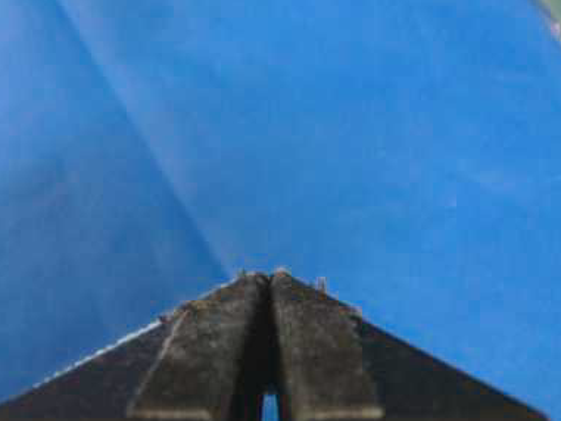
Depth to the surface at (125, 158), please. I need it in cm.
Approximately 35.2 centimetres.
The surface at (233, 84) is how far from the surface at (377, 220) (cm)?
Approximately 7.6 centimetres.
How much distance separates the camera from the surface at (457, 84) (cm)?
Approximately 37.4 centimetres.
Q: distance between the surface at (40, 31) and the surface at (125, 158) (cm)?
Approximately 6.2 centimetres.
